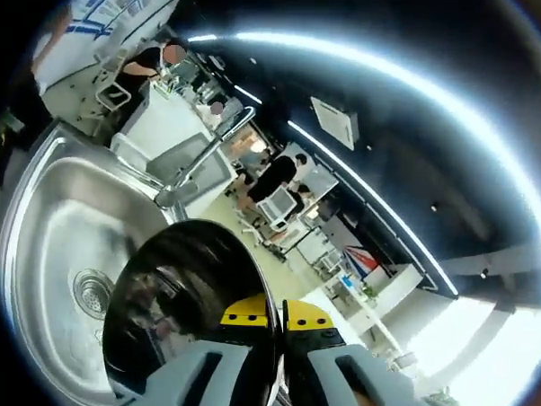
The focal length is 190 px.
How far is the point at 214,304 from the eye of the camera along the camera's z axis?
0.507 ft

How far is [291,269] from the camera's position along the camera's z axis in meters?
3.751

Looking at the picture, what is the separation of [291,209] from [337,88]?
84.64 inches

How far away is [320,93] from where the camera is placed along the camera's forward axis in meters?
2.954

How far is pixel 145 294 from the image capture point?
0.150m

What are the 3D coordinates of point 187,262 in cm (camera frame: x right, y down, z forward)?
(-8.1, 5.7, 16.5)

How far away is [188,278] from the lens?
0.166 metres

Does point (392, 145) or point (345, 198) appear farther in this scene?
point (345, 198)

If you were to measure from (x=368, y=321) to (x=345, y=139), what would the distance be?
11.499 feet

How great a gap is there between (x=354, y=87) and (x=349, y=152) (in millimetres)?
1667

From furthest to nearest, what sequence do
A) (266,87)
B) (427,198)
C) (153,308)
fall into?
(266,87) → (427,198) → (153,308)

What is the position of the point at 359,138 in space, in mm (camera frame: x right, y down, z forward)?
(1602, -1173, 3026)

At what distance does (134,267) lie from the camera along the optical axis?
15.8cm

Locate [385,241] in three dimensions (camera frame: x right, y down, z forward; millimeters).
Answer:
(3019, 1014, 4303)

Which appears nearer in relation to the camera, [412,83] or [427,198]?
[412,83]

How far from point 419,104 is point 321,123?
7.516 feet

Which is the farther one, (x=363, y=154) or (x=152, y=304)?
(x=363, y=154)

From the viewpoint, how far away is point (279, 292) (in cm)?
248.2

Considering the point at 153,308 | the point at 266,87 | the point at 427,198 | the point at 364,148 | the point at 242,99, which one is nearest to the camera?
the point at 153,308

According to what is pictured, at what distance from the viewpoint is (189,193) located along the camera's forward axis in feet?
1.359

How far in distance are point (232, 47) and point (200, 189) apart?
5010mm

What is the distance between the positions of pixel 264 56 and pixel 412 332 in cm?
700.2

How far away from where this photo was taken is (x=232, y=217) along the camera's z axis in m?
3.237
